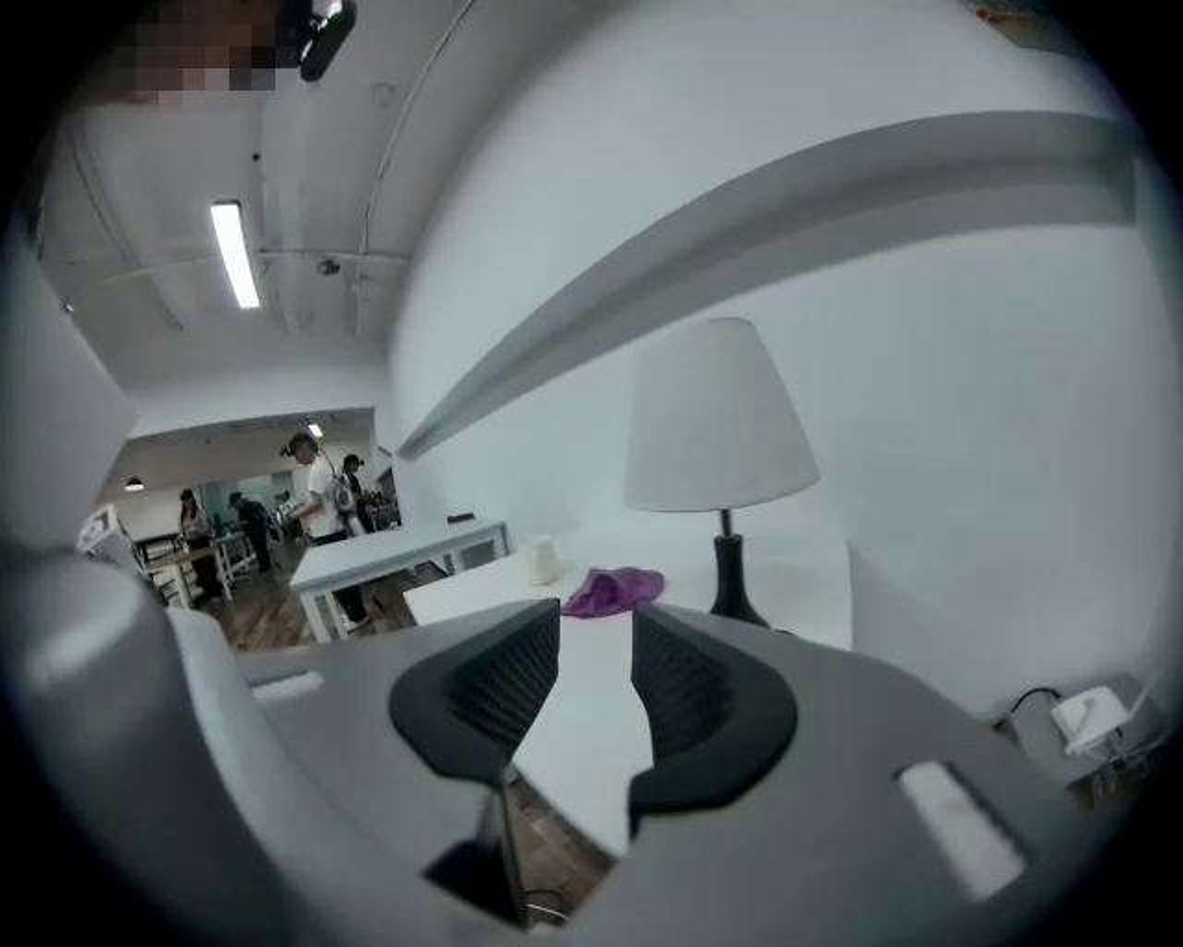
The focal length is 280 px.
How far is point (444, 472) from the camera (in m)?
1.948
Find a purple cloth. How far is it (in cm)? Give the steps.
Location: (605, 592)
Edges: (574, 595), (663, 589)
Size in pixels = sqrt((663 - 574)^2 + (595 - 589)^2) = 89 px
Real size: about 14.7 cm
Depth = focal length * real size / size in pixels = 280 * 14.7 / 89 = 46.2 cm
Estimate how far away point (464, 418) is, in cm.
155.5
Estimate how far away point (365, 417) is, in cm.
292.9
